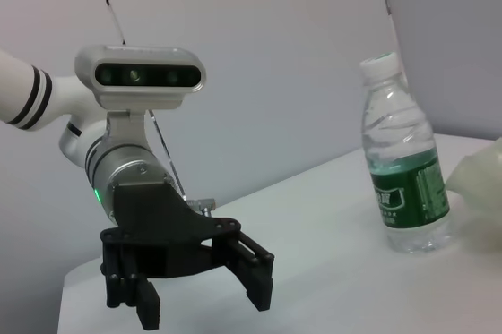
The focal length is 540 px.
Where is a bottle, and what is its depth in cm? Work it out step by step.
Pixel: (402, 171)
Endpoints: (377, 57), (426, 251)
Size in pixels = sqrt((426 - 377)**2 + (251 - 57)**2) = 200 px
True size ~ 17.7 cm
Depth = focal length * true size / size in pixels = 540 * 17.7 / 200 = 47.8 cm
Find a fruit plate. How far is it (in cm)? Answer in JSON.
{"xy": [480, 184], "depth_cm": 49.5}
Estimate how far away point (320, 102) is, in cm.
87.0
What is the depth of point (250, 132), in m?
0.860
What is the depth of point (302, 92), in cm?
86.0
